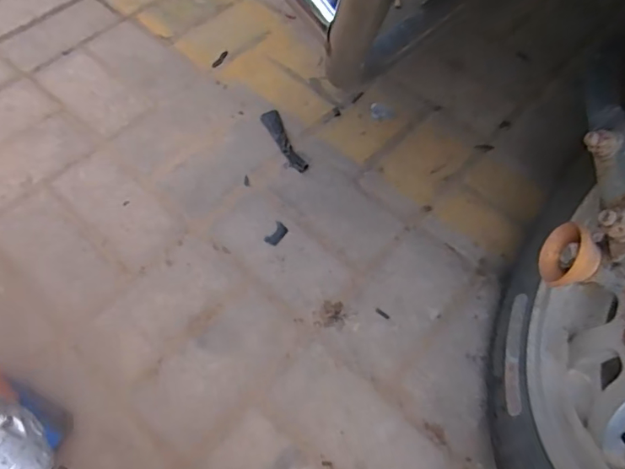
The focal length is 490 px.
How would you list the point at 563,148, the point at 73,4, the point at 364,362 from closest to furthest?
1. the point at 364,362
2. the point at 563,148
3. the point at 73,4

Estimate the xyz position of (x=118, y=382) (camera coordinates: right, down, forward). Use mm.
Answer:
(-207, 158, 514)

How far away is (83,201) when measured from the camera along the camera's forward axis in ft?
2.080

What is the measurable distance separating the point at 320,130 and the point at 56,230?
38.4cm

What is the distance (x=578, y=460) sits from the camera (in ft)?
1.348

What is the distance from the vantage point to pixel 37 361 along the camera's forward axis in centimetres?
50.7

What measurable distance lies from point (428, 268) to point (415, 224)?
0.212 ft

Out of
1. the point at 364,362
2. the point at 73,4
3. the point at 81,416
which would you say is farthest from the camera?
the point at 73,4

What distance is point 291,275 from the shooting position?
0.606 m

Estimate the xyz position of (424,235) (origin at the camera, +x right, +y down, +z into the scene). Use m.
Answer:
(0.144, 0.002, 0.650)

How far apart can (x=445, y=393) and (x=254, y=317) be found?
0.743ft

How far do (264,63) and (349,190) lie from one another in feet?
0.879

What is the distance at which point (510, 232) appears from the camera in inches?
25.90

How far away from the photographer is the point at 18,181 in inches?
25.20

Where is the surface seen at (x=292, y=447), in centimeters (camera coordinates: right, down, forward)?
(-2.1, 21.9, 50.8)

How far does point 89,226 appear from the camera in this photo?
612mm

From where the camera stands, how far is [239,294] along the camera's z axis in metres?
0.585

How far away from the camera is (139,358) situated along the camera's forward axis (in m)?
0.533

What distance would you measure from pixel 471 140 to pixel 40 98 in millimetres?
642

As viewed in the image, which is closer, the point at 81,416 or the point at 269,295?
the point at 81,416

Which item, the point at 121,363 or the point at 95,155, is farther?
the point at 95,155

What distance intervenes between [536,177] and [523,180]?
0.022 m

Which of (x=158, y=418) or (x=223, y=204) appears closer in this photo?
(x=158, y=418)
